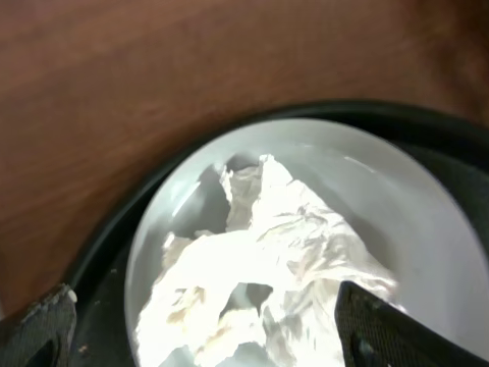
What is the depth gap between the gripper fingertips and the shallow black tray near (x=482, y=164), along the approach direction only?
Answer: 11.9 cm.
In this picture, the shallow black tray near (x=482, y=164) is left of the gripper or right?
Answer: Right.
